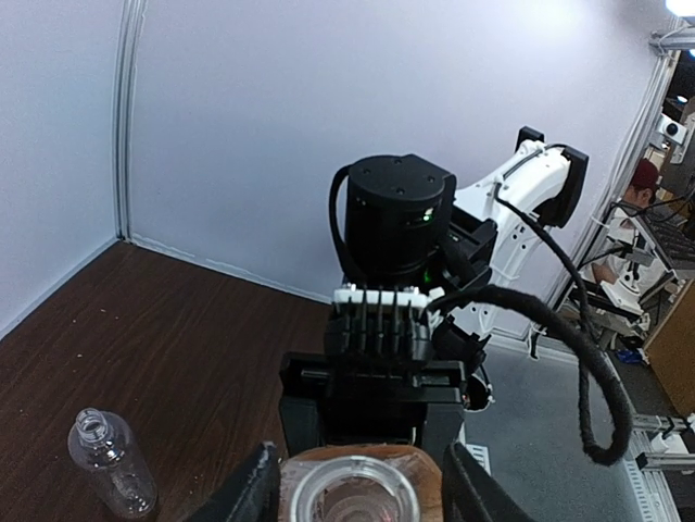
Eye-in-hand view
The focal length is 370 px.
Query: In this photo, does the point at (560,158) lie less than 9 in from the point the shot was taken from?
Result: no
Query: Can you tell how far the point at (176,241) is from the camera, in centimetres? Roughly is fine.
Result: 78 cm
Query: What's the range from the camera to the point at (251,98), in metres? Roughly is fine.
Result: 0.61 m
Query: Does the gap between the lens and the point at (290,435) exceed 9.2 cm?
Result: yes
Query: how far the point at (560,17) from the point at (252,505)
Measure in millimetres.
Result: 736 mm
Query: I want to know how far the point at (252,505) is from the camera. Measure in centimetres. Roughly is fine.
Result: 7 cm
